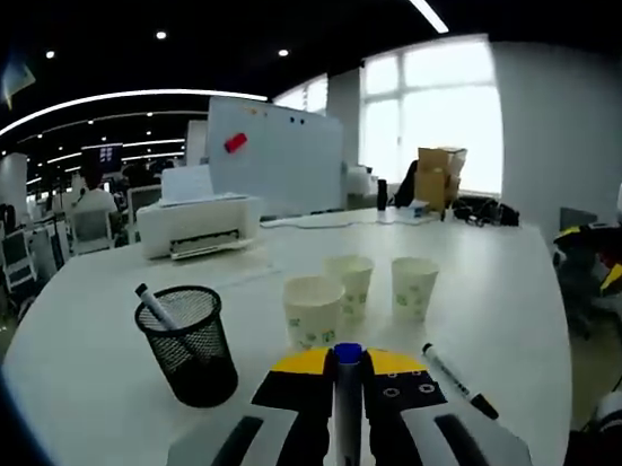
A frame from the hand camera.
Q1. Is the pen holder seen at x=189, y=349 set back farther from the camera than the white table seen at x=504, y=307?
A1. no

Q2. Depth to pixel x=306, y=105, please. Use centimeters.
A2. Close to 372.2 cm.

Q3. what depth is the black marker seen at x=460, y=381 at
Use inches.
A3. 6.8 in, roughly.

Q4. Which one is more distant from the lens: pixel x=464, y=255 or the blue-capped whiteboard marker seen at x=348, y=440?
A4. Pixel x=464, y=255 is further away.

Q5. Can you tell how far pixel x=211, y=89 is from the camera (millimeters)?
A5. 3366 mm, roughly.

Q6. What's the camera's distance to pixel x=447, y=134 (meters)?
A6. Its depth is about 1.990 m.

